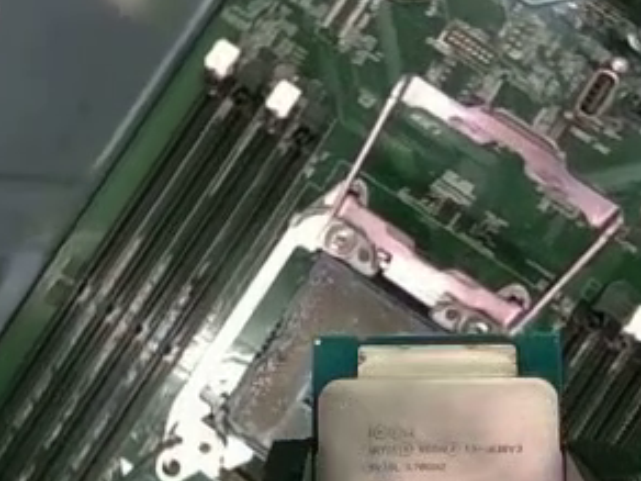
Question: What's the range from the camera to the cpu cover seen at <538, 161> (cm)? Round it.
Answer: 25cm

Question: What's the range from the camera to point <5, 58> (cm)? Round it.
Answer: 17cm

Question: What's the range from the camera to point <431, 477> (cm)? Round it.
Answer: 16cm

